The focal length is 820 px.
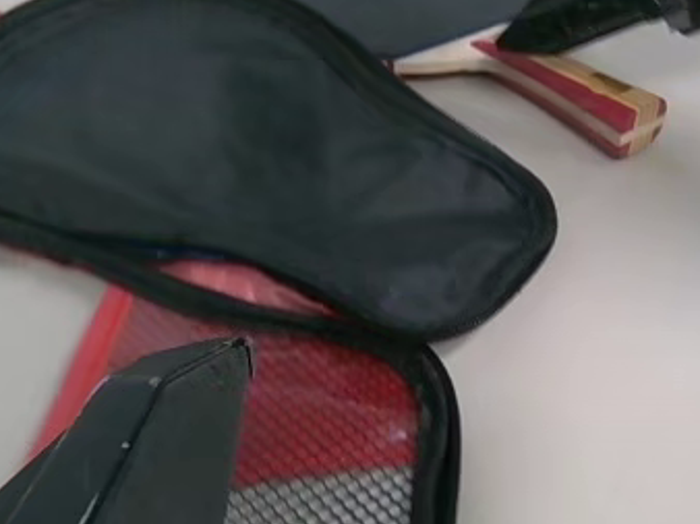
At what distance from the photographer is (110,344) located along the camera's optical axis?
266mm

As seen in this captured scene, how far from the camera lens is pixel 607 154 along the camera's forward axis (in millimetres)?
341

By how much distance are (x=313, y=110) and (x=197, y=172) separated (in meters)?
0.059

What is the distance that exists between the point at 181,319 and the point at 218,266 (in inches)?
0.89

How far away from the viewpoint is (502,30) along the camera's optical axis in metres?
0.375

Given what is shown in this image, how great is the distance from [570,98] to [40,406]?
9.44 inches

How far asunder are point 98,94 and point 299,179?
0.097 meters

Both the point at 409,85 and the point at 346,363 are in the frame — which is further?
the point at 409,85

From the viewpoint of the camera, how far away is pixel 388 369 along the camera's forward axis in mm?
258

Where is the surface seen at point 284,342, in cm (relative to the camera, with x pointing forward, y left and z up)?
(26.3, 2.0, -2.6)

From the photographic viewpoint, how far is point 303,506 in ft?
0.745

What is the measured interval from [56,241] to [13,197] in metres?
0.030

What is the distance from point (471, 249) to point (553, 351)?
0.163 feet

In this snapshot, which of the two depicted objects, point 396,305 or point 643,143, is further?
point 643,143

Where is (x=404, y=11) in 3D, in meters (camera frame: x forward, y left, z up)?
(0.430, -0.029, 0.130)

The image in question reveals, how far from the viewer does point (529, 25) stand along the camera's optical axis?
14.04 inches

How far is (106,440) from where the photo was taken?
0.072 meters

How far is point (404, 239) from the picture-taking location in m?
0.295

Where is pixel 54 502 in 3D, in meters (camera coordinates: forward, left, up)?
(0.066, 0.023, -0.019)

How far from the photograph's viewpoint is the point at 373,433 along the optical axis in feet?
0.789
